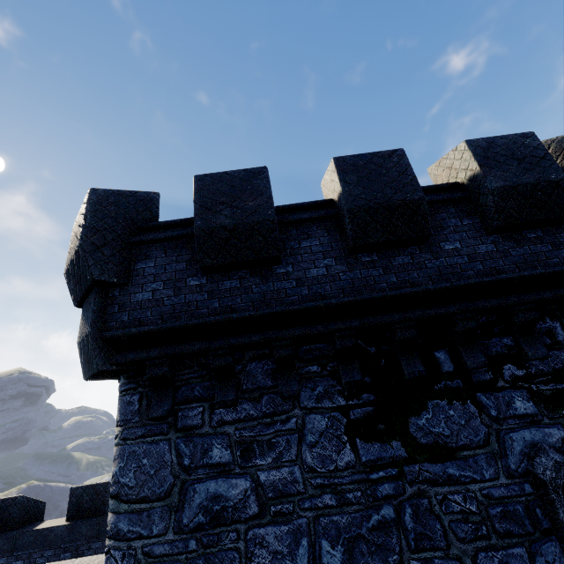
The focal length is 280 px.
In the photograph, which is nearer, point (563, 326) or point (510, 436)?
point (510, 436)

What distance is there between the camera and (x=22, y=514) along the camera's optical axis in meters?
9.78

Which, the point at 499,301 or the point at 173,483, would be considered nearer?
the point at 173,483

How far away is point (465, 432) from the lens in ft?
13.9

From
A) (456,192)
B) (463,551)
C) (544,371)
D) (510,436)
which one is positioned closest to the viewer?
(463,551)

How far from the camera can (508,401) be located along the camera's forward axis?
437cm

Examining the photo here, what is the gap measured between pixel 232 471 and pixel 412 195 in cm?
520

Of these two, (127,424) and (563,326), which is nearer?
(127,424)

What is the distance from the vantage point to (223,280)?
15.8ft

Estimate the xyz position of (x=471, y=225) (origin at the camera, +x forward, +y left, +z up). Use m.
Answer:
(5.11, -3.42, 1.03)

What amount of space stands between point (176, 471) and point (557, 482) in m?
5.32

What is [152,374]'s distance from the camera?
4.36 m

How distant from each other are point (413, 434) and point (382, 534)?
4.38 feet

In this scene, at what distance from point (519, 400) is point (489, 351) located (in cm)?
79

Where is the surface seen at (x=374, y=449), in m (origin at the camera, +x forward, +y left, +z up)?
(4.17, -1.37, -2.48)

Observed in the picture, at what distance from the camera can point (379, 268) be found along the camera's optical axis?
15.8 ft

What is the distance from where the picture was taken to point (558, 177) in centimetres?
483

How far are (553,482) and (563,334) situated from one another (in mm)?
2306

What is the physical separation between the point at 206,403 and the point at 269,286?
211cm

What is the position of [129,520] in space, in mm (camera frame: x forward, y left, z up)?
(3922, 2114, -3315)

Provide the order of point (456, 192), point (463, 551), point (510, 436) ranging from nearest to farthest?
point (463, 551) < point (510, 436) < point (456, 192)

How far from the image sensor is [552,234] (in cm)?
497

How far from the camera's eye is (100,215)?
16.2 ft
